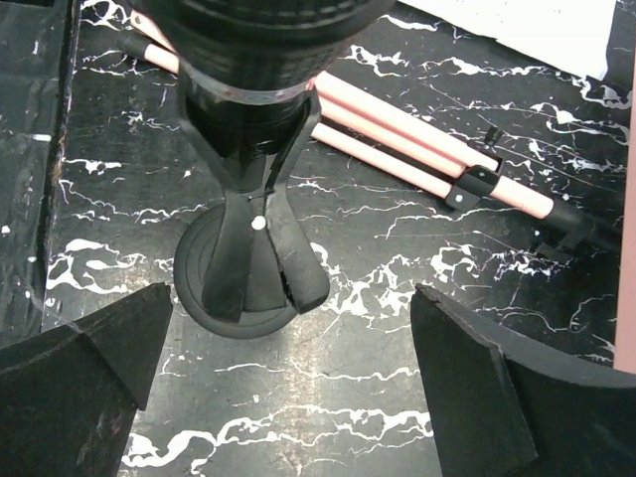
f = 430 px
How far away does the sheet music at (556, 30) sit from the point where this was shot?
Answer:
Roughly 42.5 cm
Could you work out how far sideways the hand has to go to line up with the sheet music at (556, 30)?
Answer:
25.8 cm right
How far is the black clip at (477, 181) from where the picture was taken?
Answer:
Roughly 35.1 cm
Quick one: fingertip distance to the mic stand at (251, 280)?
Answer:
Roughly 2.2 cm
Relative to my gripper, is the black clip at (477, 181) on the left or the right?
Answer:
Right
